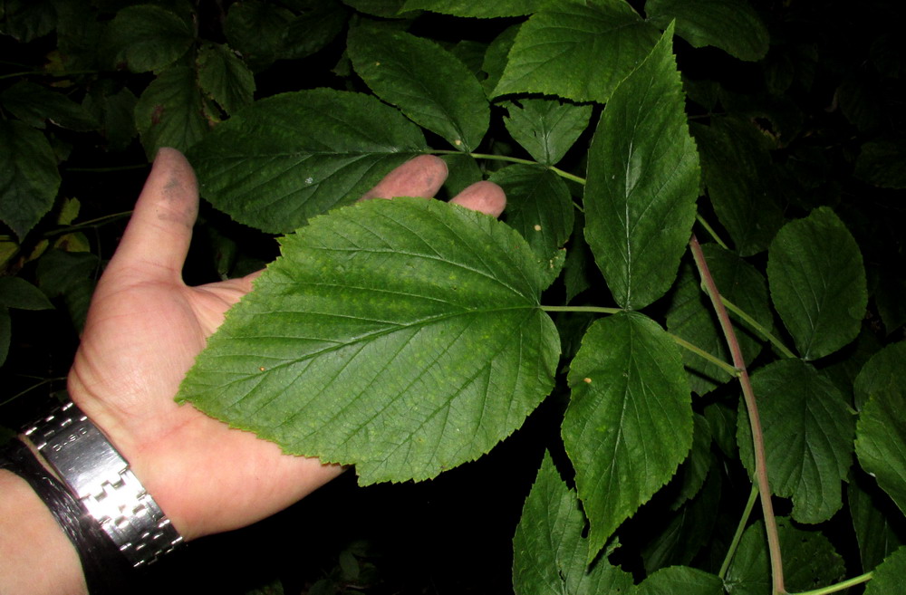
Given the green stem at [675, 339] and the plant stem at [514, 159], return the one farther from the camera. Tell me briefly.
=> The plant stem is the farther one.
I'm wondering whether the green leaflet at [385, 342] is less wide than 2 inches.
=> No.
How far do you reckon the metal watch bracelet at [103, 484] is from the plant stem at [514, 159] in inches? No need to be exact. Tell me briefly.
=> They're about 8 inches apart.
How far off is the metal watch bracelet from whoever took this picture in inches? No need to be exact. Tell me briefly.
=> 12 inches or so.
